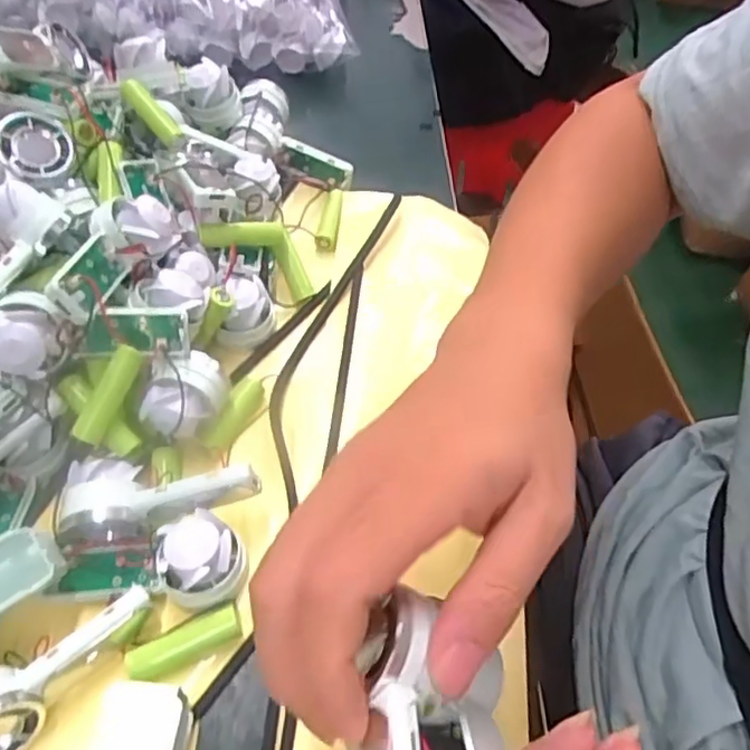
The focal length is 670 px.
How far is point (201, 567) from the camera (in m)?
0.297
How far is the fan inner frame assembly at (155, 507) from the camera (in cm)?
32.1
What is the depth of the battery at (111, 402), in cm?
32.4
